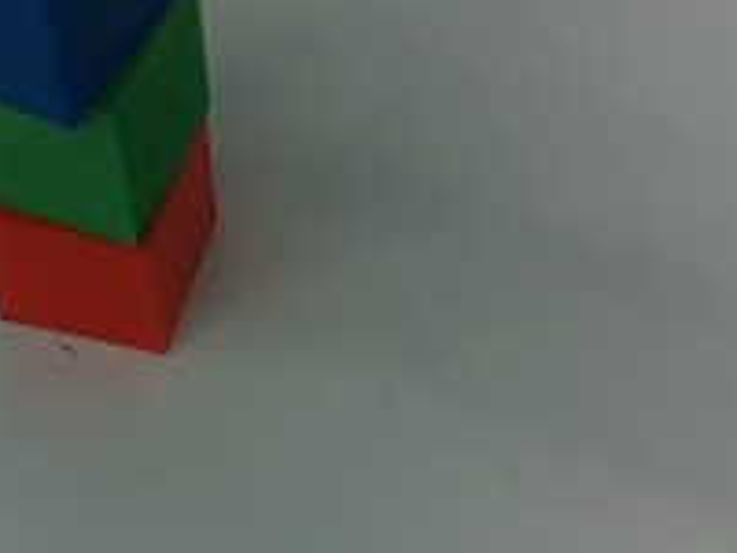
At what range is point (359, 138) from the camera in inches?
19.53

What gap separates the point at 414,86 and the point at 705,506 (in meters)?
0.156

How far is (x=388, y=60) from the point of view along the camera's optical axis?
51.4 cm

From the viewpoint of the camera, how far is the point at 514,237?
477 mm

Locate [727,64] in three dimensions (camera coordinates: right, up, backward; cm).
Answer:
(10.5, 6.2, -51.8)

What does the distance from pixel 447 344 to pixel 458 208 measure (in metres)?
0.047

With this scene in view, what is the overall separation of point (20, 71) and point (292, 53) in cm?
16.2

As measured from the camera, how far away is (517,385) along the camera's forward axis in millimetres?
449

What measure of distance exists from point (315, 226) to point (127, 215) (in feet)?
0.277

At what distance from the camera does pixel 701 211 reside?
1.589 feet

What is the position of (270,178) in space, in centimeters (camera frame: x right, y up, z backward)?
(-2.8, 2.8, -48.5)

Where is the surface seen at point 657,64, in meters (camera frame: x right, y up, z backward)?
(0.085, 0.063, -0.518)

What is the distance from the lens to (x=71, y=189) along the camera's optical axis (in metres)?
0.401

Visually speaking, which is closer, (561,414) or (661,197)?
(561,414)

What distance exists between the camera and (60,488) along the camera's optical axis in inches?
16.73

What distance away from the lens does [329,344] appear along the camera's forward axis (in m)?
0.454

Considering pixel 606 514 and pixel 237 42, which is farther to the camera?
pixel 237 42

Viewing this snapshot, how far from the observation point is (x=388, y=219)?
0.479 meters

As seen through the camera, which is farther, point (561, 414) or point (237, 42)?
point (237, 42)

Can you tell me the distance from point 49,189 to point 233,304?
0.076 meters
